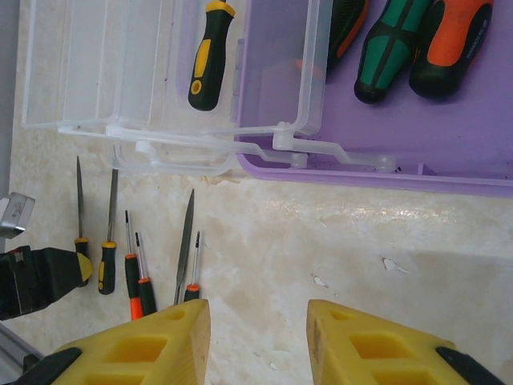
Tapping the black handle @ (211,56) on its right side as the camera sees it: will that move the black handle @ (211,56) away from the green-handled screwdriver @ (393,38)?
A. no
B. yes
B.

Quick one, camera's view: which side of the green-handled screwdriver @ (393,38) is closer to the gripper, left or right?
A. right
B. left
B.

